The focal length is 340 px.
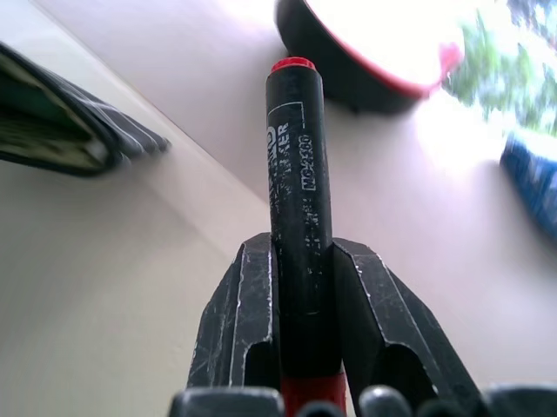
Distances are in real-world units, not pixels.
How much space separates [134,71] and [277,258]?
223mm

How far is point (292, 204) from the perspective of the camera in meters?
0.09

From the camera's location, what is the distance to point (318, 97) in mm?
100

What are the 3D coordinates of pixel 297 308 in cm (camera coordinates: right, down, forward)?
(0.5, 2.3, 7.9)

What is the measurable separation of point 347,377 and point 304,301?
0.02 meters

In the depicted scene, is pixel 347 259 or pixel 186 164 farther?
pixel 186 164

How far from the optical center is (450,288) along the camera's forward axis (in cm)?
24.7

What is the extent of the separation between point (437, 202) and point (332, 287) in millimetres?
248

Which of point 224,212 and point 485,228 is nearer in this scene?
point 224,212

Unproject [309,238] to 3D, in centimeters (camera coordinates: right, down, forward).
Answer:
(0.9, 0.7, 8.4)

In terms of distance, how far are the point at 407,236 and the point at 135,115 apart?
213 mm

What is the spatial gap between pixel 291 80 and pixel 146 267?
126 mm

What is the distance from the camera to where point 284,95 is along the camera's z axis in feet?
0.32

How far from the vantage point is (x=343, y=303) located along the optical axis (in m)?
0.07

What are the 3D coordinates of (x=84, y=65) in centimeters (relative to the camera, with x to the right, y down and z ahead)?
(-13.2, -10.0, 23.7)

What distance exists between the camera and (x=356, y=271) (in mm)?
71

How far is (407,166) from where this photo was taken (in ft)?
1.00

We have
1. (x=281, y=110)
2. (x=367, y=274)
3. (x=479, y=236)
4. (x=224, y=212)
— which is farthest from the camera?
(x=479, y=236)

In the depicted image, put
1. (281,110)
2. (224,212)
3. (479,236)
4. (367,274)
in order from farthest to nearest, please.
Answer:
(479,236) > (224,212) > (281,110) > (367,274)

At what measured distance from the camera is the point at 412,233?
26.3 centimetres

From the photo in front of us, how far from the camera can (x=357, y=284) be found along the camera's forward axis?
68 mm

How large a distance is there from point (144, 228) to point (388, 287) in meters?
0.15

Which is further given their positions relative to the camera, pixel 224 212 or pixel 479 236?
pixel 479 236
